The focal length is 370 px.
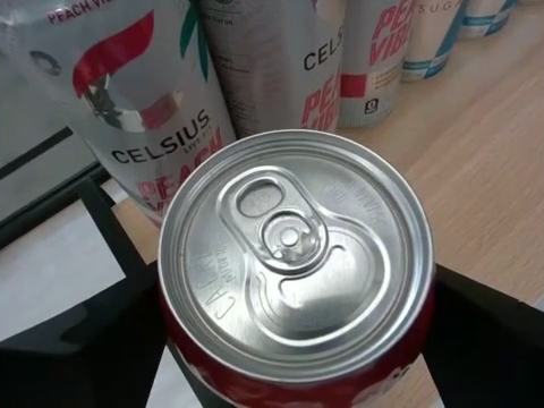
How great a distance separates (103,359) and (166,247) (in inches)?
0.95

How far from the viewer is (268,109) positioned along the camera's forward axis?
0.474ft

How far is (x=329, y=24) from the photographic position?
123mm

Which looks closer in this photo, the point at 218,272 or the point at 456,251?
the point at 218,272

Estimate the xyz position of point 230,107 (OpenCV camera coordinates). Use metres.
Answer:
(-0.017, -0.040, 0.150)

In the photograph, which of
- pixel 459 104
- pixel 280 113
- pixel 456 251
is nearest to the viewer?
pixel 280 113

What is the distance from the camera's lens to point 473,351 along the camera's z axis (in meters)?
0.07

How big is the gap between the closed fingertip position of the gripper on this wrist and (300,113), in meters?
0.07

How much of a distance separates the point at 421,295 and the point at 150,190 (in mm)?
102

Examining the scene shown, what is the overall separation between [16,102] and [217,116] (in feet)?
6.99

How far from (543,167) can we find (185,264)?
21.5cm

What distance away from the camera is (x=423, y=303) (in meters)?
0.07

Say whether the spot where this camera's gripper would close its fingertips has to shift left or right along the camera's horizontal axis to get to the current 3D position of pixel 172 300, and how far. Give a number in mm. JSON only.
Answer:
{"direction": "left", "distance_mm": 22}

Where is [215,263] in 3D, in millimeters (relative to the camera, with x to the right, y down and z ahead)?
(-11, 12, 73)

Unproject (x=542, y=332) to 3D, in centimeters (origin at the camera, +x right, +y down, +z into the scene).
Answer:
(4.6, 2.2, 6.5)

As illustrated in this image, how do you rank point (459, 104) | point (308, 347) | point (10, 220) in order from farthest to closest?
point (10, 220), point (459, 104), point (308, 347)

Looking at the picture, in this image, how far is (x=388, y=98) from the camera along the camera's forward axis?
21.7 centimetres

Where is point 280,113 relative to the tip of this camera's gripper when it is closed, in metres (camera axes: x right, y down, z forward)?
(0.000, -0.056, 0.037)

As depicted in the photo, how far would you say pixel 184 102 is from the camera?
11.2 cm

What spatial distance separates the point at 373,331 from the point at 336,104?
0.390 feet

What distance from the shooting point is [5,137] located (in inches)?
65.24

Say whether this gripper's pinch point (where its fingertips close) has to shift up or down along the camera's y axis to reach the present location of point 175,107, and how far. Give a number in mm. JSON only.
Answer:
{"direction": "up", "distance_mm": 50}

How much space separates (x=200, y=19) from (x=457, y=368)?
11.9cm

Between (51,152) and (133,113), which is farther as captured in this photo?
(51,152)

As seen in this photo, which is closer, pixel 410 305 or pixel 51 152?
pixel 410 305

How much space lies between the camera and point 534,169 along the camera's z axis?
208mm

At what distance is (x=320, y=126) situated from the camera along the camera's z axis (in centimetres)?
16.3
